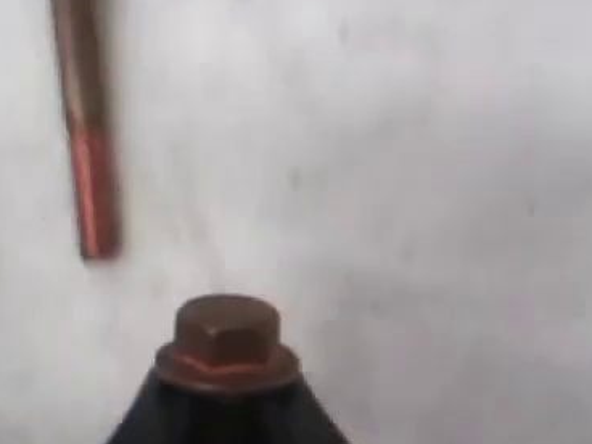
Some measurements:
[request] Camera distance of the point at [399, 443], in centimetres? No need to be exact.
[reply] 18
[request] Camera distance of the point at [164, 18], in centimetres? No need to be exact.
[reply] 18
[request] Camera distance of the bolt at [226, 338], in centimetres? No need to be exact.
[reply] 11
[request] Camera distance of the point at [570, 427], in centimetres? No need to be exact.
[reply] 18
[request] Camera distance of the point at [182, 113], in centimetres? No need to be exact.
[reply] 18
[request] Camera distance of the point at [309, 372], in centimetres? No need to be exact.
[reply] 18
